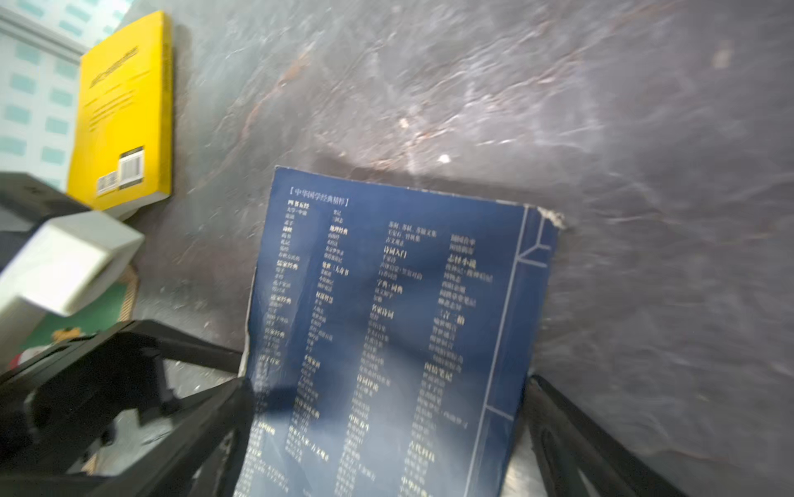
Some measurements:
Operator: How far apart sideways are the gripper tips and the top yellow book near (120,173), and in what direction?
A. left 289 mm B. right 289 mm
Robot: A
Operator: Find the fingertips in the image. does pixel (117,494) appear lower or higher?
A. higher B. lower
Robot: B
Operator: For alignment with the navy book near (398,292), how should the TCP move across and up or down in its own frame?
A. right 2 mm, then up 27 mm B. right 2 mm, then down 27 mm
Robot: A
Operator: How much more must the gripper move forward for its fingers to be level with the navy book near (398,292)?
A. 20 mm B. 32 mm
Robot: A
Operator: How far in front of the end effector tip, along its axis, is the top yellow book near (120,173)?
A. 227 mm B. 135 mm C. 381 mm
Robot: A
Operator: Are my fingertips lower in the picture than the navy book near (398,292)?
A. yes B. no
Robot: A
